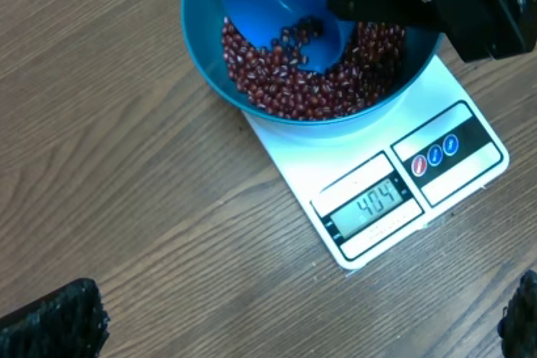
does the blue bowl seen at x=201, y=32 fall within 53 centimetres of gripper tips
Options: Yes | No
Yes
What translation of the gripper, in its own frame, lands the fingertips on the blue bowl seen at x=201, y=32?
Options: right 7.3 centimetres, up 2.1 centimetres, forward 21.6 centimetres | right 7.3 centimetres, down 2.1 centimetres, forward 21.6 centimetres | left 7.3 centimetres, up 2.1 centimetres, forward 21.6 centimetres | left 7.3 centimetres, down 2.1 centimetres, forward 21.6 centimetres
left 7.3 centimetres, up 2.1 centimetres, forward 21.6 centimetres
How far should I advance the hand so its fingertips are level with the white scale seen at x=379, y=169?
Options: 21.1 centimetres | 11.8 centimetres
21.1 centimetres
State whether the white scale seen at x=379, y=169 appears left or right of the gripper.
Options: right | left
right
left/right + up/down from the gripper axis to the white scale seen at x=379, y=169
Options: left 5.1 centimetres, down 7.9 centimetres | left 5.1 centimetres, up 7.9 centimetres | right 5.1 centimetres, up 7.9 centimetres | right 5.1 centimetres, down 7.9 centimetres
right 5.1 centimetres, down 7.9 centimetres
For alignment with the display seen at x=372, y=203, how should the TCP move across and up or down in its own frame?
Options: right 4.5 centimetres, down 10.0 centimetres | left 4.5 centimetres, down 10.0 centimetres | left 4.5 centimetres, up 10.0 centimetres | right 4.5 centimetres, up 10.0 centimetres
right 4.5 centimetres, down 10.0 centimetres
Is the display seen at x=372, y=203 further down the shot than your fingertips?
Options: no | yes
no
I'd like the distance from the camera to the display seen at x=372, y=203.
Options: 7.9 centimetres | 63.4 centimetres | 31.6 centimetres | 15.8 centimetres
31.6 centimetres
